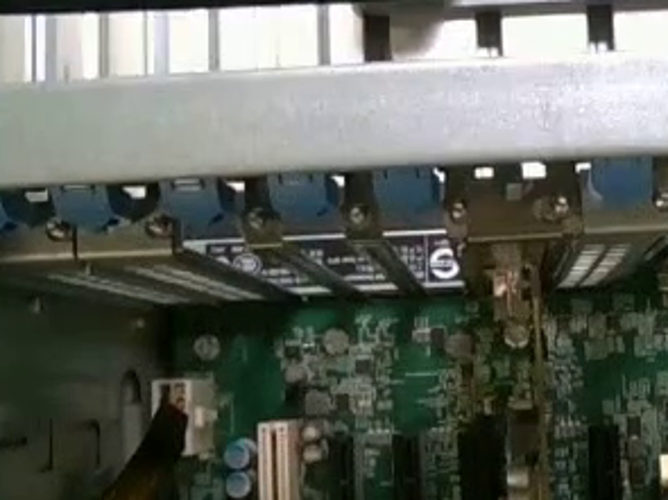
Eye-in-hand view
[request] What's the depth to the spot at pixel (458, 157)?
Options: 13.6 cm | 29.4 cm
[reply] 13.6 cm
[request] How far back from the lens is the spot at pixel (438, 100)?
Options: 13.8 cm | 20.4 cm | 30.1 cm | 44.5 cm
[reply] 13.8 cm
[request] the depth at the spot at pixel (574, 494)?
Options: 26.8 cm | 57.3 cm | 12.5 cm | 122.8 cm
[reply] 26.8 cm
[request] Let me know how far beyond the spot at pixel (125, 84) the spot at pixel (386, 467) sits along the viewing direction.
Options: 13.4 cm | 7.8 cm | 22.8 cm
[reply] 13.4 cm
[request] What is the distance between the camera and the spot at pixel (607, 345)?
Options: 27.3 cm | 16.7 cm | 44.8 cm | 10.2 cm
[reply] 27.3 cm
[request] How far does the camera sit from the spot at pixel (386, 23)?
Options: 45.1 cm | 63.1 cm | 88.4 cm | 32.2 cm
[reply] 32.2 cm
